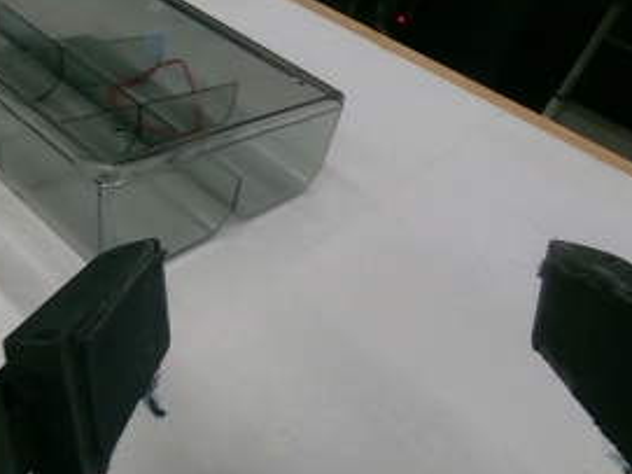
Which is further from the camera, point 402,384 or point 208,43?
point 208,43

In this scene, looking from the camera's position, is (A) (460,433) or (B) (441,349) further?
(B) (441,349)

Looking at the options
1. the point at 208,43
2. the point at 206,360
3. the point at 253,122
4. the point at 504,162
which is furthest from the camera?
the point at 504,162

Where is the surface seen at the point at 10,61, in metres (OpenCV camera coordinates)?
(-0.159, -0.091, 0.264)

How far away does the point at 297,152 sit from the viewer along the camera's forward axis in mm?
219

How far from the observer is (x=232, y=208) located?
203mm

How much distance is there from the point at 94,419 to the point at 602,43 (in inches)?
66.34

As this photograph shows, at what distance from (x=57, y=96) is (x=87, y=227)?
0.391ft

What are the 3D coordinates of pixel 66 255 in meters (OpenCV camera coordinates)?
(-0.088, 0.007, 0.178)

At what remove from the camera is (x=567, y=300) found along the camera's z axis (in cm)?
8.8

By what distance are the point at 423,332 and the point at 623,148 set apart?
159.1 centimetres

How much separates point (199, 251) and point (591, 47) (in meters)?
1.568

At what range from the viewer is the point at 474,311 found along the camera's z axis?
0.215m

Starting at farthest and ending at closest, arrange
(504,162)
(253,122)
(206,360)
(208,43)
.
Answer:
1. (504,162)
2. (208,43)
3. (253,122)
4. (206,360)

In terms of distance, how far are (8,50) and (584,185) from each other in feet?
1.172

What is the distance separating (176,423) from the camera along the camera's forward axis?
14.2 cm

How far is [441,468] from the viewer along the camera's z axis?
15.4cm

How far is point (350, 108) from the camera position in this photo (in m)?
0.338

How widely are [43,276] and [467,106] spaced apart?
334 millimetres

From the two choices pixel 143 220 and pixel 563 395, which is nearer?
pixel 143 220

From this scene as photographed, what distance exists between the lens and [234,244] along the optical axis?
0.676ft

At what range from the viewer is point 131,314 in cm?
8.0

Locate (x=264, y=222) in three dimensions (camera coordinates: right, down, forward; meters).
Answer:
(-0.022, -0.006, 0.222)
